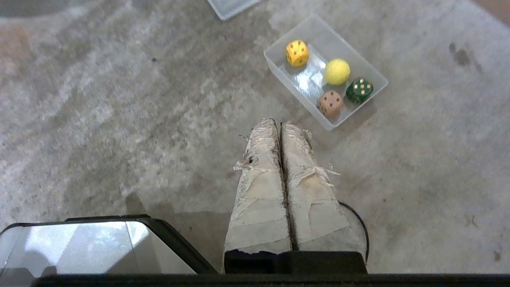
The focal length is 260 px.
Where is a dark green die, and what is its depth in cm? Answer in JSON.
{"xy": [359, 90], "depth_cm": 63.1}
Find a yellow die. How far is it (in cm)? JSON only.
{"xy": [297, 53], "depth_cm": 66.9}
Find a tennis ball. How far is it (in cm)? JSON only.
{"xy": [336, 71], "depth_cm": 64.2}
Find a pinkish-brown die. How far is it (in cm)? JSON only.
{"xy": [330, 103], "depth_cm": 63.1}
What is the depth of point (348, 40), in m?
0.724
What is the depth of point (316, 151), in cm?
66.3
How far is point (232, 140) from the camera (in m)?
0.687
